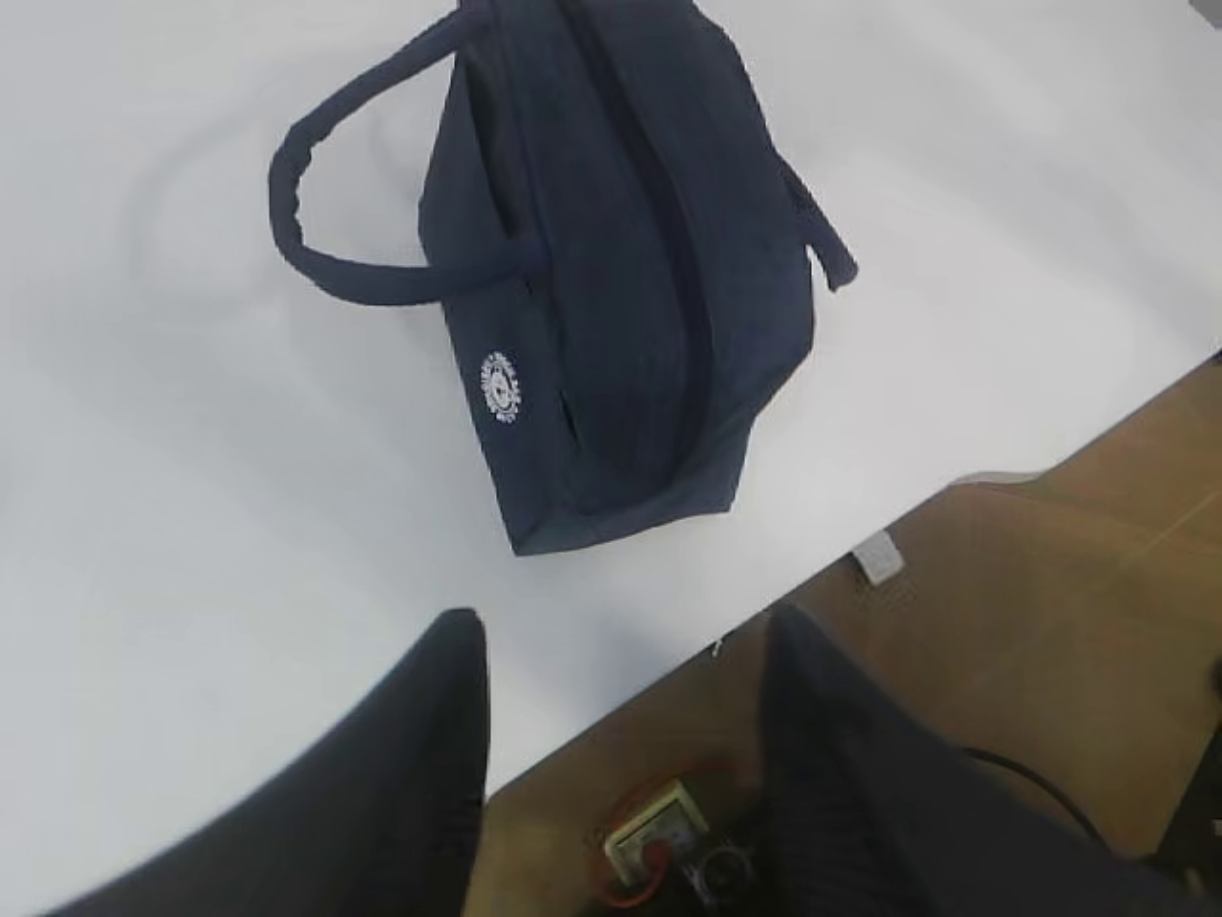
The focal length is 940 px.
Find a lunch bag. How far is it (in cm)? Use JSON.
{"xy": [617, 224], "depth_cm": 36.1}
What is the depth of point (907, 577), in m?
1.383
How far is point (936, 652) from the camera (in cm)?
134.2
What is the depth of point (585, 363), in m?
0.358
